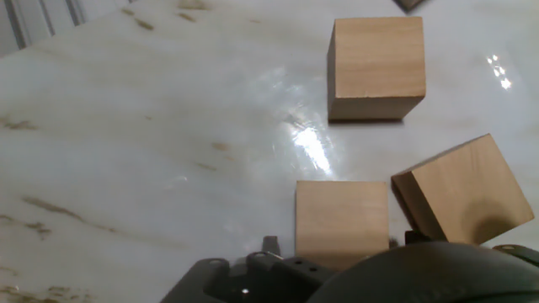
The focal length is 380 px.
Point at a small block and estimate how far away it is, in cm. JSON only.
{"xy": [376, 84], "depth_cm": 21.6}
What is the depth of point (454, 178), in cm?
20.5
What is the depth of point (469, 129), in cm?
25.7
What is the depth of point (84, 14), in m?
0.28
